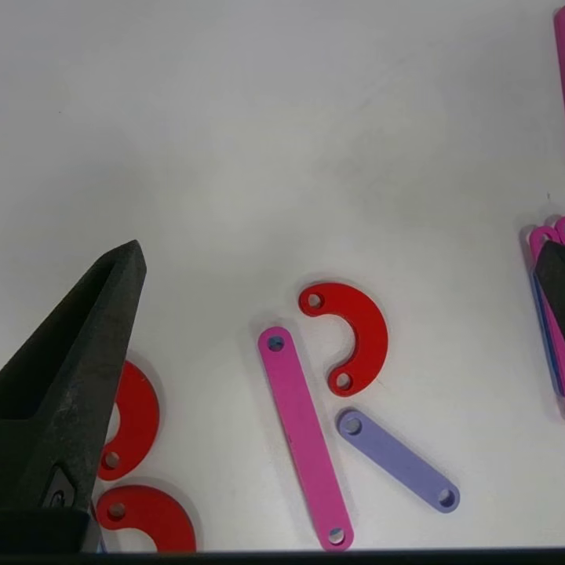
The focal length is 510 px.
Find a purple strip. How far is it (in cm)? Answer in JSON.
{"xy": [395, 459], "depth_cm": 29.7}
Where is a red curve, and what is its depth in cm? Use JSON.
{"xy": [357, 333], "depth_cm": 30.3}
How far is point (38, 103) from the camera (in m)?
0.299
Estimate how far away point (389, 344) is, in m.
0.310
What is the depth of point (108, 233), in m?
0.294
